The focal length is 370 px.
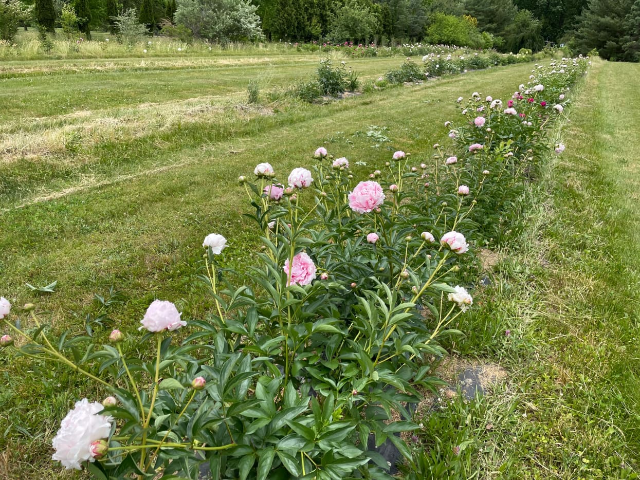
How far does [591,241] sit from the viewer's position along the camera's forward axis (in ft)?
8.65

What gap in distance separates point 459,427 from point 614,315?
125cm

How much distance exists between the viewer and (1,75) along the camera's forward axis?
811 cm

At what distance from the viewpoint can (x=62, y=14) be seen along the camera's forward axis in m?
14.9

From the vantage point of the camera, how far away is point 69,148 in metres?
4.35

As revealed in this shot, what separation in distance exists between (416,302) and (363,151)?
12.3ft

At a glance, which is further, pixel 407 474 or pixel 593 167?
pixel 593 167

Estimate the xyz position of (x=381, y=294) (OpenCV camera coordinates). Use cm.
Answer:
(24, 22, 145)

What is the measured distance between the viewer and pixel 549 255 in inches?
98.4

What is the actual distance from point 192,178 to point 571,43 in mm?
37066

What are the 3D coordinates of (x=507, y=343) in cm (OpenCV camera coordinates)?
(91, 51, 179)

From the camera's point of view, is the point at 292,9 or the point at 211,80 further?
the point at 292,9

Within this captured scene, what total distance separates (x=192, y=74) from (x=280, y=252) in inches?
419

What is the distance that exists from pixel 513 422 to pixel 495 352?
0.39 meters

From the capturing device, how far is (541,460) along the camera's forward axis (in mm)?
1317

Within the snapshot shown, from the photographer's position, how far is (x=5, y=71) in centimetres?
837

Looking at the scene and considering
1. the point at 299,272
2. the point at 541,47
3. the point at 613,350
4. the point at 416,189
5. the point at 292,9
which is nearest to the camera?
the point at 299,272

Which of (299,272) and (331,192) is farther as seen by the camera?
(331,192)

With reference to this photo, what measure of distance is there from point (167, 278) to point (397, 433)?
184 cm

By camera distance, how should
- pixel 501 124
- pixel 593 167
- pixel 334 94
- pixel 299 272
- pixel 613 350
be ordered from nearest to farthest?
pixel 299 272
pixel 613 350
pixel 501 124
pixel 593 167
pixel 334 94

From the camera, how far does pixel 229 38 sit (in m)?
17.2

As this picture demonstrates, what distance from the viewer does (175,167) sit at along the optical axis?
442 cm

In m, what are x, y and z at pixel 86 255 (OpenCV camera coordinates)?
(-1.71, 0.11, 2.68)
